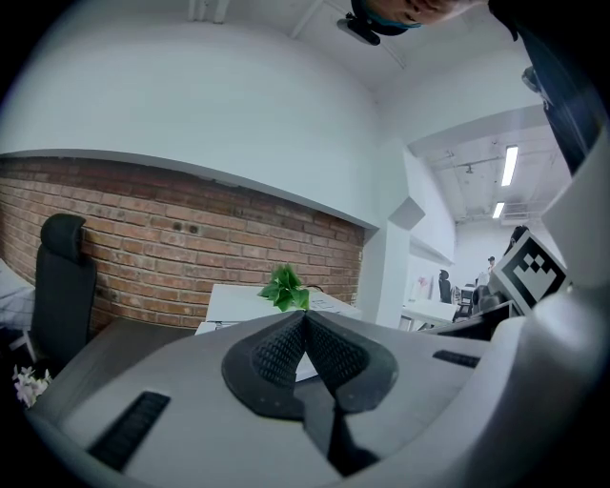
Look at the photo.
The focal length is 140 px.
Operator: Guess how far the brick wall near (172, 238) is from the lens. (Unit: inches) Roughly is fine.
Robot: Approximately 19 in.
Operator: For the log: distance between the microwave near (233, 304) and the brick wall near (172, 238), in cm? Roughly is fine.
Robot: Approximately 43 cm.
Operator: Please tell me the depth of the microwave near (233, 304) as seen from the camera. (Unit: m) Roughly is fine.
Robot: Approximately 0.33 m.
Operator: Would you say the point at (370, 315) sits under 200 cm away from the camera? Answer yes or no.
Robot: Yes.
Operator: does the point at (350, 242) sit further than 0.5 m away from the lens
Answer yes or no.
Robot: Yes.
